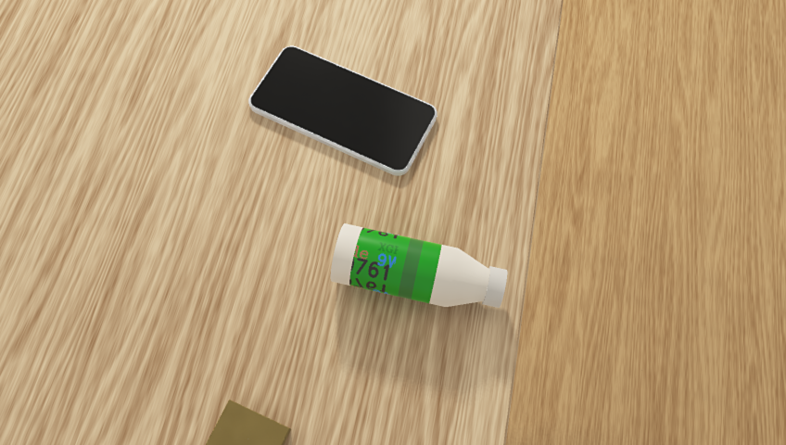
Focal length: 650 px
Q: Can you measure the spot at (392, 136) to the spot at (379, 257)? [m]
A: about 0.131m
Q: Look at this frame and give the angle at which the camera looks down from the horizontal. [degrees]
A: about 67 degrees
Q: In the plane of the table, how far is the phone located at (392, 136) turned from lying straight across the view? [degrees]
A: about 26 degrees
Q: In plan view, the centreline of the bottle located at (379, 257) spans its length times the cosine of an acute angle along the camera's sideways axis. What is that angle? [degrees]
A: about 13 degrees
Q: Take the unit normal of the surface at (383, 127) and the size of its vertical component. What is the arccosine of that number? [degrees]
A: about 0 degrees
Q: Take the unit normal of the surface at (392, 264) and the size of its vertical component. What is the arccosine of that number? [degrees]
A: about 19 degrees
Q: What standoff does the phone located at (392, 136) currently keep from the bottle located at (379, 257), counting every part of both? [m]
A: about 0.065m
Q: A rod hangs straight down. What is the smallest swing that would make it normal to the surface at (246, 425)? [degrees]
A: about 0 degrees
